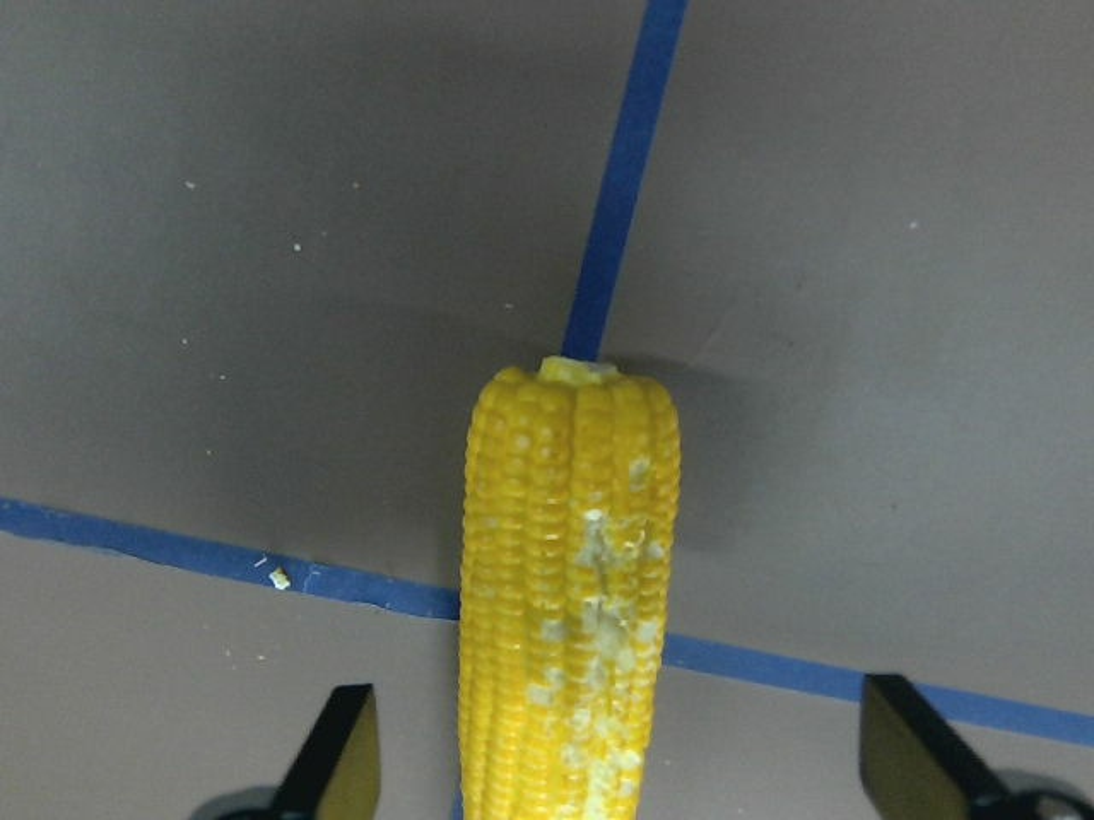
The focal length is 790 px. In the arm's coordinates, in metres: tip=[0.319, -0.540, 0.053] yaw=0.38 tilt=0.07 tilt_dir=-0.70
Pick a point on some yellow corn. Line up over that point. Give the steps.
Yellow corn: pixel (575, 581)
Where the gripper would land: (603, 649)
Offset right in the image: about -0.006 m
Offset up in the image: about 0.017 m
Image right, in the arm's axes = (cos(yaw), sin(yaw)) = (cos(0.38), sin(0.38)) = (0.929, 0.371)
Image up, in the arm's axes = (-sin(yaw), cos(yaw)) = (-0.371, 0.929)
Move = offset right * image right + offset up * image up = -0.006 * (0.929, 0.371) + 0.017 * (-0.371, 0.929) = (-0.012, 0.014) m
Target = tip + move = (0.319, -0.540) + (-0.012, 0.014) = (0.307, -0.526) m
Distance to move = sqrt((-0.012)^2 + 0.014^2) = 0.018 m
Lined up already (within 0.02 m)? 0.018 < 0.02, so yes
